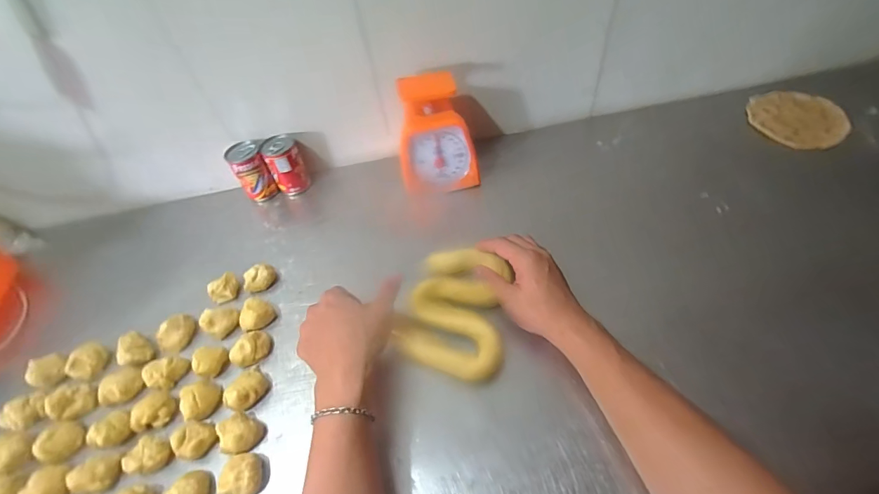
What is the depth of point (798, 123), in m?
0.641
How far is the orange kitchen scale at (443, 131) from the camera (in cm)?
59.0
